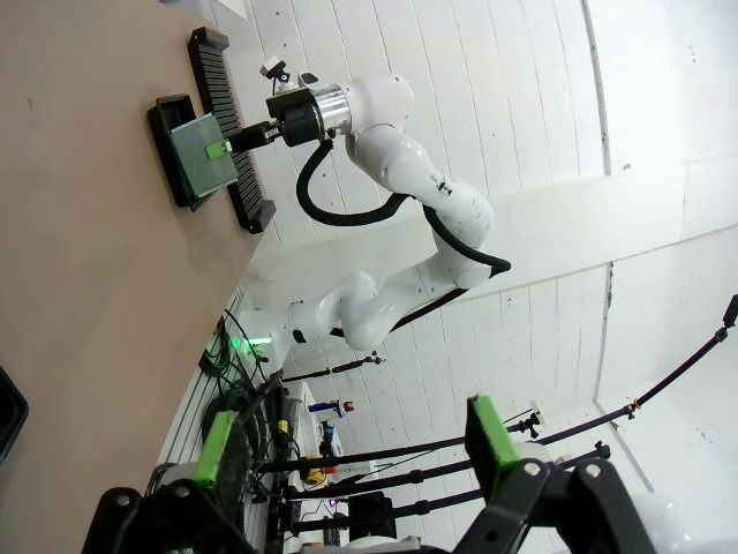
[request] Is the point at <283, 34> nearer the camera than the point at <619, 316>, or is it the reverse?
[reply] The point at <283, 34>
[request] Looking at this photo, is the point at <302, 411> farther from the camera than the point at <467, 389>? (Y/N)
[reply] N
[request] The point at <140, 109> vs the point at <563, 312>: is the first one nearer the camera? (Y/N)
[reply] Y
